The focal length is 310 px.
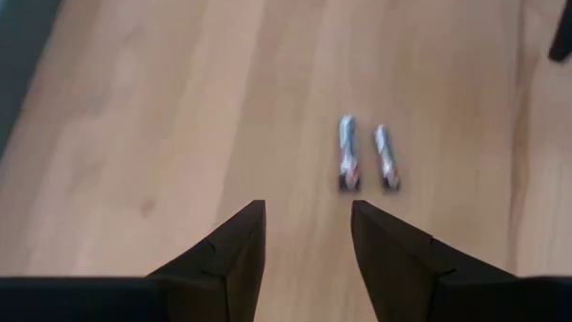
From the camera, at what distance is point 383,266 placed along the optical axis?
0.081m

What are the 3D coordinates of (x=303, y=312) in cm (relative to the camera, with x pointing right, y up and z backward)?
(1.1, -9.9, -20.0)

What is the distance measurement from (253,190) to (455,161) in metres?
0.141

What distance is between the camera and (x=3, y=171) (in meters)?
0.239

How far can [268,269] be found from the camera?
0.681 feet

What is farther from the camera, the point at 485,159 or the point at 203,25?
the point at 203,25

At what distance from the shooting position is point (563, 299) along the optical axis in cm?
3.5

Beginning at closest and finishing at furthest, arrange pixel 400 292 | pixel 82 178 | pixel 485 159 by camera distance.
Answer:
1. pixel 400 292
2. pixel 485 159
3. pixel 82 178

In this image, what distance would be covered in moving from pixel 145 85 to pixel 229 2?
9.7 cm

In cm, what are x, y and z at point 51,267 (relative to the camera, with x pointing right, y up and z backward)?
(-17.2, -7.8, -22.3)

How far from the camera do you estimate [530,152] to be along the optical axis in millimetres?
205

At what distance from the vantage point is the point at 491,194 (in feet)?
0.663

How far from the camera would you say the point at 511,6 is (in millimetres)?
226

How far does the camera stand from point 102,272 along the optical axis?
21.9 centimetres

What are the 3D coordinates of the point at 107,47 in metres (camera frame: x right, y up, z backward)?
(-0.150, 0.095, -0.256)

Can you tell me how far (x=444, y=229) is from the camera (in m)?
0.201

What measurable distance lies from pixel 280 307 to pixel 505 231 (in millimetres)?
155

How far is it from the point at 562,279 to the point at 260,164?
0.194 meters

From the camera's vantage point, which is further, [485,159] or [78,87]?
[78,87]

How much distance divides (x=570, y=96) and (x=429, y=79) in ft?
0.308

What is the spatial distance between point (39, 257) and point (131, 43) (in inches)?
7.10

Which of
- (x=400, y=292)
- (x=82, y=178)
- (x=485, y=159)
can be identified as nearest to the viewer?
(x=400, y=292)

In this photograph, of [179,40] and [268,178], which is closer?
[268,178]
